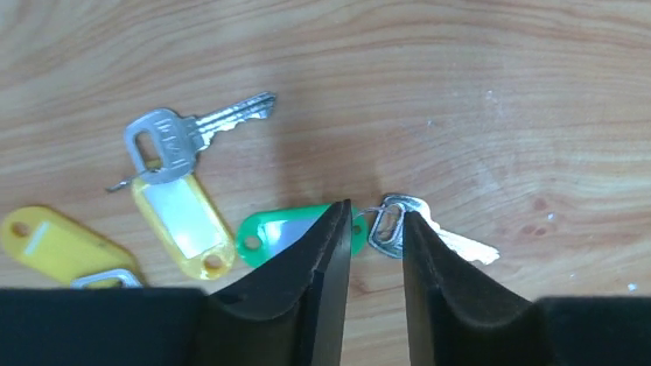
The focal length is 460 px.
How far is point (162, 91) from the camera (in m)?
0.16
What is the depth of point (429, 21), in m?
0.16
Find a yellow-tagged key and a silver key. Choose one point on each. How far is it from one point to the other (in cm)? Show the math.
Yellow-tagged key: pixel (40, 238), depth ≈ 16.0 cm
Silver key: pixel (393, 240), depth ≈ 17.7 cm
Gap across the image ≈ 12.6 cm
Depth gap = 17.7 - 16.0 = 1.7 cm
Distance = √(gap across the image² + depth gap²) = √(12.6² + 1.7²) = 12.7 cm
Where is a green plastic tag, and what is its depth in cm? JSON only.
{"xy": [266, 232], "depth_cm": 16.8}
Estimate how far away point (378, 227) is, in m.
0.17
